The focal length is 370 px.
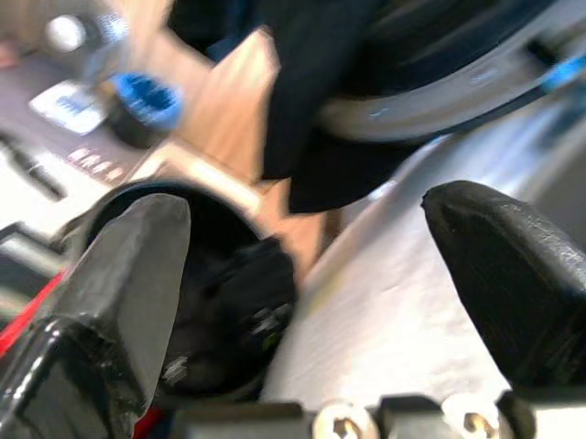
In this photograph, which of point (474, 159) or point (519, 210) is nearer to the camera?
point (519, 210)

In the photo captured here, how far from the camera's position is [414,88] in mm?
284

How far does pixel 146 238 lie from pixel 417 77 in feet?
0.860

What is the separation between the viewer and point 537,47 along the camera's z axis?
237mm

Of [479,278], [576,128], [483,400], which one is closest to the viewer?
[483,400]

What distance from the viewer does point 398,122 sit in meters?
0.301

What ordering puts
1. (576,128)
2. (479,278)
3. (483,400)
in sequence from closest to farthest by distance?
1. (483,400)
2. (479,278)
3. (576,128)

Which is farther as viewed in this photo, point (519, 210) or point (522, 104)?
point (522, 104)

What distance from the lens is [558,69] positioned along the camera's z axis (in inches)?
9.23

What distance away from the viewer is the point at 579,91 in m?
0.234

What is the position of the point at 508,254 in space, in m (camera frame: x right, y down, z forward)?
(0.040, 0.008, 0.068)

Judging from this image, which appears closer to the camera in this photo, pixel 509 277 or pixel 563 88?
pixel 509 277

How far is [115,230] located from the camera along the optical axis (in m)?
0.071

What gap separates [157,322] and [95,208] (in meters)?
0.387

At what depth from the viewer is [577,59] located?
0.745 feet

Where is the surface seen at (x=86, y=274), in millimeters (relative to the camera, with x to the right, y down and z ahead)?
(-35, 11, 61)

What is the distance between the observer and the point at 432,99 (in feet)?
0.922

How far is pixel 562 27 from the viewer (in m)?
0.225

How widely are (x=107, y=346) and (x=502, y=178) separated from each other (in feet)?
0.878

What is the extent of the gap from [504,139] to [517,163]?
0.073 ft

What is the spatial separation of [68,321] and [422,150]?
0.322m

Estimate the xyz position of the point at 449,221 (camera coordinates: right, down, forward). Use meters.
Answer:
(0.039, 0.002, 0.090)
